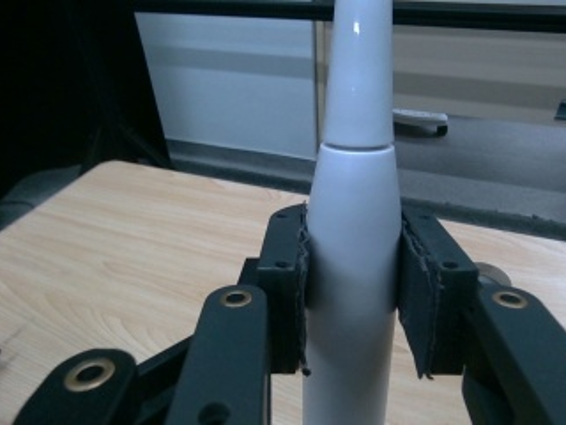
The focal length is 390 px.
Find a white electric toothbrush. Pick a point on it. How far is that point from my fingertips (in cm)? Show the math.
Where the fingertips would meet: pixel (346, 234), depth ≈ 11.2 cm
White electric toothbrush: pixel (352, 257), depth ≈ 8.6 cm
Ahead = object depth - fingertip depth = 8.6 - 11.2 = -2.6 cm
Right of the fingertips ≈ -0.1 cm
Down from the fingertips ≈ 0.4 cm
Total distance = √(ahead² + right² + down²) = √((-2.6)² + (-0.1)² + 0.4²) = 2.6 cm
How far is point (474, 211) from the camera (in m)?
1.326
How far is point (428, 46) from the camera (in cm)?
115.1
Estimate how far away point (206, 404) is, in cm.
4.7
